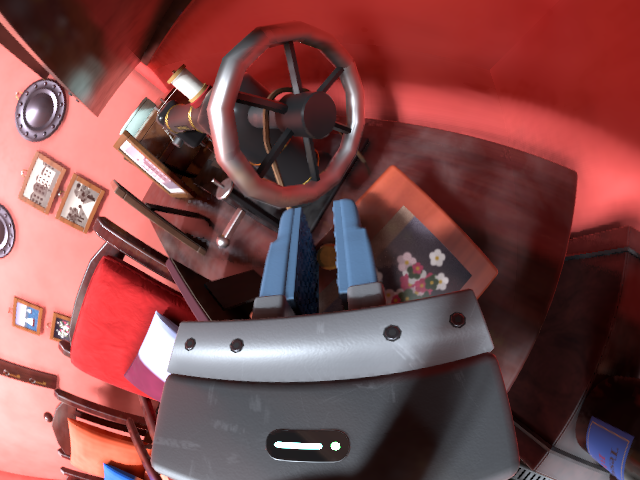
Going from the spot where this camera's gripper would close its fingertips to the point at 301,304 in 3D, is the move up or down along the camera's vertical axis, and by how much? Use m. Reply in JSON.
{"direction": "down", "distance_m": 0.027}

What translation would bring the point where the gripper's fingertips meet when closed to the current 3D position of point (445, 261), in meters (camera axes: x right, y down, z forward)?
(0.070, 0.017, 0.002)

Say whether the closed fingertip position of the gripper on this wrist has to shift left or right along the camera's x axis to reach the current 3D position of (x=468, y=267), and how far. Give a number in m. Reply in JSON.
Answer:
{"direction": "right", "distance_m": 0.086}

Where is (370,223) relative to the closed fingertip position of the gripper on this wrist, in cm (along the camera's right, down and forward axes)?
(2.6, -0.5, 1.0)

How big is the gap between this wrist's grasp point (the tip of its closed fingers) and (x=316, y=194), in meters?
0.086

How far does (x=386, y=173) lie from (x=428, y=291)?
0.073 meters

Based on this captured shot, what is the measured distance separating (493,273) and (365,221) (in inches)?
3.44

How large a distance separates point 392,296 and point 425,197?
61 millimetres

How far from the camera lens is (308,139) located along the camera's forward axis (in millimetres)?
187

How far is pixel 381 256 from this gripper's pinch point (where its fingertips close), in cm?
3.6

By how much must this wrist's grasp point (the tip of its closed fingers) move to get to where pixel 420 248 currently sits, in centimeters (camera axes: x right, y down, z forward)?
(5.5, 0.9, 0.5)

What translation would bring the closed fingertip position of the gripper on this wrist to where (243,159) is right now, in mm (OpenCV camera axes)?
(-52, -47, 19)

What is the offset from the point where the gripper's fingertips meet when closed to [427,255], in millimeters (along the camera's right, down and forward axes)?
(59, 13, 4)

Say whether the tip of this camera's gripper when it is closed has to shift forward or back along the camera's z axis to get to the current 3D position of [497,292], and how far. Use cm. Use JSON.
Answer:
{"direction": "forward", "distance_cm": 4.6}

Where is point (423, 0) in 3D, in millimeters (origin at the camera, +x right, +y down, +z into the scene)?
(90, -208, 134)

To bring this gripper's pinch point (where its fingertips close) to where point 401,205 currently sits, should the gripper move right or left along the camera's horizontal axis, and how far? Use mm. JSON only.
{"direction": "right", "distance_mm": 44}

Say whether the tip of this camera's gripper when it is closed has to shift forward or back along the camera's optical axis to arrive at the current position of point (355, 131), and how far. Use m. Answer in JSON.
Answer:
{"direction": "forward", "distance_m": 0.086}

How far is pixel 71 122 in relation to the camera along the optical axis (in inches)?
19.77

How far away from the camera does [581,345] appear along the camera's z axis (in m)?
0.150

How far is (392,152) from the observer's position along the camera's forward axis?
28.9 cm
